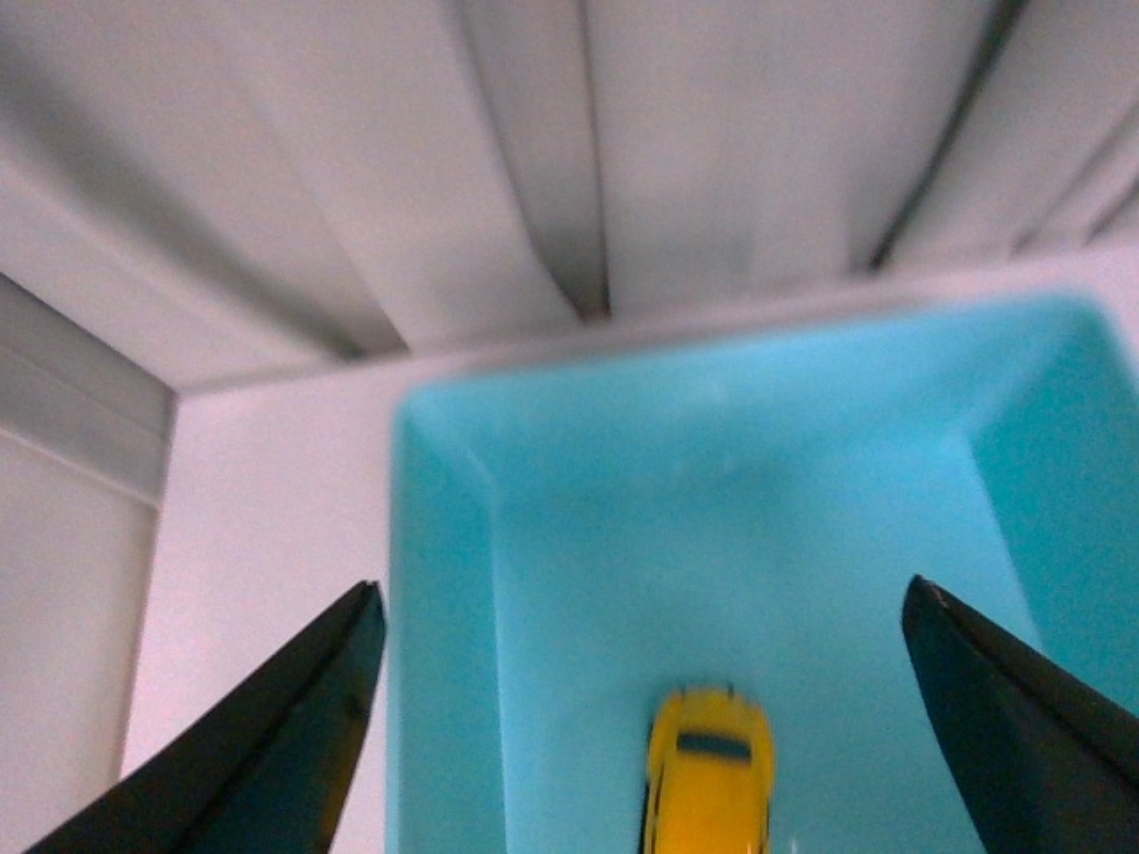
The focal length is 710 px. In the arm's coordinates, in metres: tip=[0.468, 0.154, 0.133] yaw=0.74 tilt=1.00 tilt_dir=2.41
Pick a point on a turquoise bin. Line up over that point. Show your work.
Turquoise bin: pixel (627, 529)
Going straight down, the gripper lands at: (655, 716)
Error right in the image ≈ -0.009 m
Error up in the image ≈ 0.082 m
Image right, in the arm's axes = (cos(yaw), sin(yaw)) = (cos(0.74), sin(0.74)) = (0.738, 0.674)
Image up, in the arm's axes = (-sin(yaw), cos(yaw)) = (-0.674, 0.738)
Move = error right × image right + error up × image up = -0.009 × (0.738, 0.674) + 0.082 × (-0.674, 0.738) = (-0.062, 0.054) m
New position = tip + move = (0.468, 0.154) + (-0.062, 0.054) = (0.406, 0.208) m
Length of the move = √((-0.062)² + 0.054²) = 0.082 m
Lined up to begin with (within 0.02 m)? 0.082 ≥ 0.02, so no
